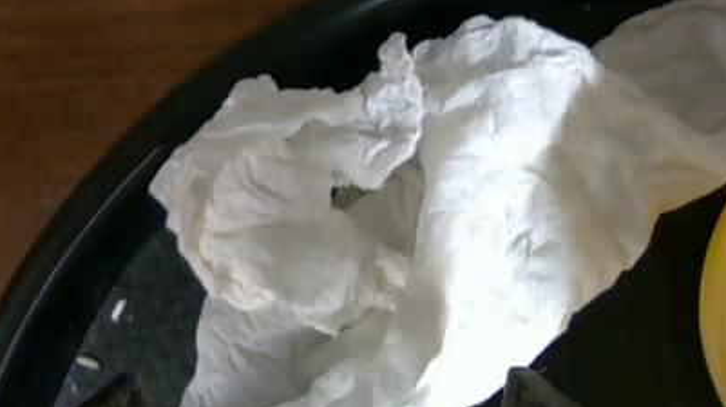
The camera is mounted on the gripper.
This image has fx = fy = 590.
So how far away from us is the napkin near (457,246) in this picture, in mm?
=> 113 millimetres
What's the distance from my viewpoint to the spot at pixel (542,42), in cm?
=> 11.4 centimetres
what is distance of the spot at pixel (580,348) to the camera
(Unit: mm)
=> 146 millimetres
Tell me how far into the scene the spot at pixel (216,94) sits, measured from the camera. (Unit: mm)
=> 130 millimetres
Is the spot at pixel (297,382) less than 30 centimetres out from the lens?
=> yes
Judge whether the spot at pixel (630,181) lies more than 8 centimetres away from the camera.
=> yes
